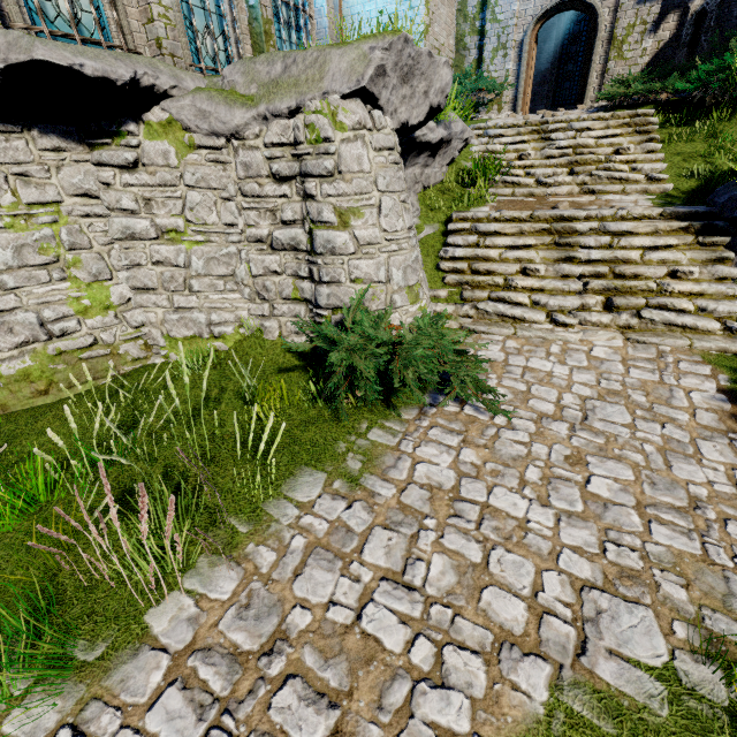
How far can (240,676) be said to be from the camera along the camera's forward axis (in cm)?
230

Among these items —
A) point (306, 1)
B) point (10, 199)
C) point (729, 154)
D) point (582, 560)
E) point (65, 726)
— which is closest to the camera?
point (65, 726)

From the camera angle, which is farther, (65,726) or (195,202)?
(195,202)

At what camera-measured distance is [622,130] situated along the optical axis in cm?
912

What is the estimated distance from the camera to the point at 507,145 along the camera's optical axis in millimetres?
9805

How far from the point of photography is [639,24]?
1073 centimetres

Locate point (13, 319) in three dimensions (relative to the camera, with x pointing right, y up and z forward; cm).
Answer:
(-490, 68, 509)

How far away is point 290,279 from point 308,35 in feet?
31.9

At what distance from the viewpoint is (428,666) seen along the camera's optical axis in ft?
7.72

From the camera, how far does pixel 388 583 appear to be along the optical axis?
2812 millimetres

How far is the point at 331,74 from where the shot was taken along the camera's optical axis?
16.2 ft

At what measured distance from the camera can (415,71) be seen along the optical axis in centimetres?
544

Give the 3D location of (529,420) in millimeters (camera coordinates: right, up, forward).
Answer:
(1980, -646, 4543)

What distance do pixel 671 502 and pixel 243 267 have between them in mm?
6181

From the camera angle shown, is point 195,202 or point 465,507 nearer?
point 465,507

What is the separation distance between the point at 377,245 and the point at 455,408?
2.49 m

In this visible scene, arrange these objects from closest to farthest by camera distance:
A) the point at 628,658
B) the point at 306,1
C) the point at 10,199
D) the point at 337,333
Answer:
1. the point at 628,658
2. the point at 337,333
3. the point at 10,199
4. the point at 306,1

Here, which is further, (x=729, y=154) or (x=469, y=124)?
(x=469, y=124)

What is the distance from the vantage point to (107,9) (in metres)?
6.47

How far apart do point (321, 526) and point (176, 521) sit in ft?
4.27

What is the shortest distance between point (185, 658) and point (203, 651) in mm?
104

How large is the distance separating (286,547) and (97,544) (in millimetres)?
1518

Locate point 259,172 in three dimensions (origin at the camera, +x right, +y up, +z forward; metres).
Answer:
(-1.59, 2.86, 5.37)
